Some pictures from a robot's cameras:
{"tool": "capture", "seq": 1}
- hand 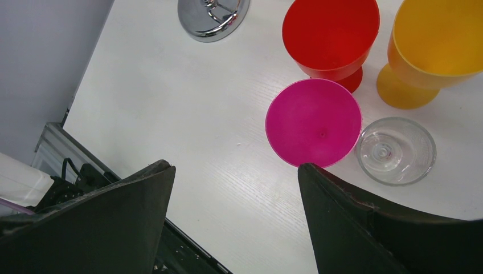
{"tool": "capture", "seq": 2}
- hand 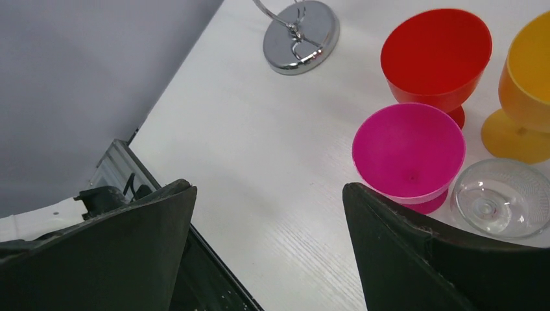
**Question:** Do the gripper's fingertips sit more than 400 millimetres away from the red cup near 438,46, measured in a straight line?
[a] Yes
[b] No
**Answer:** b

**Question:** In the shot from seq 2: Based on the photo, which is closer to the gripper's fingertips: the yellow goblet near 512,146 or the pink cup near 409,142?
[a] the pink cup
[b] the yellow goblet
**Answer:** a

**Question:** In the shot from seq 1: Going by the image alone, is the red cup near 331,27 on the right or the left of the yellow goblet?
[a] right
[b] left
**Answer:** b

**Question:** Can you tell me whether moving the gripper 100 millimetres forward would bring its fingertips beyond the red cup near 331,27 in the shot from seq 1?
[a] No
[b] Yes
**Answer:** a

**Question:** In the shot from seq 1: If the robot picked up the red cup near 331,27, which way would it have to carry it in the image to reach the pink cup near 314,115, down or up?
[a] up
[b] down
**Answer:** b

